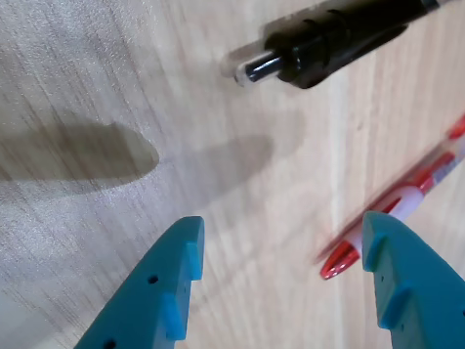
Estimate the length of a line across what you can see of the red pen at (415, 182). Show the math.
Actual size ≈ 1.9 cm
Endpoints: (406, 172), (426, 193)
Size in the image = √((426 − 406)² + (193 − 172)²) = 29 px
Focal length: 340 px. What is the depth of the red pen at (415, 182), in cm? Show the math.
Distance = focal length × actual size / size in the image = 340 × 1.9 / 29 = 22.3 cm
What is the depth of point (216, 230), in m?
0.161
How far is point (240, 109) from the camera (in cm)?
13.6
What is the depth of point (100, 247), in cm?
13.1
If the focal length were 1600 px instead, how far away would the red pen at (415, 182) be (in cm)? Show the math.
Distance = focal length × actual size / size in the image = 1600 × 1.9 / 29 = 104.8 cm
